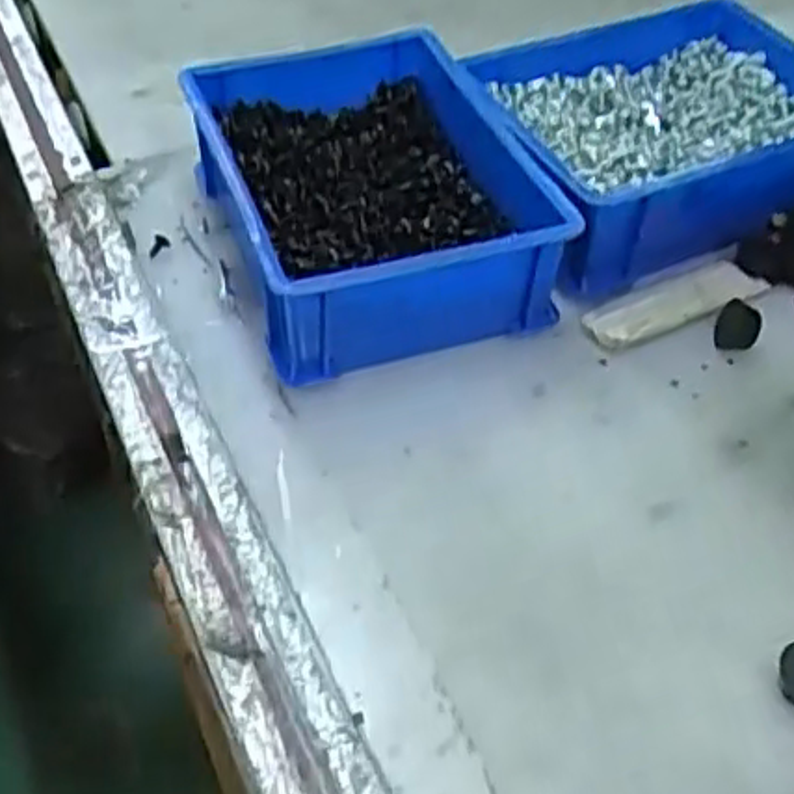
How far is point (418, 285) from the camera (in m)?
0.503
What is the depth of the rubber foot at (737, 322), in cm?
50.2
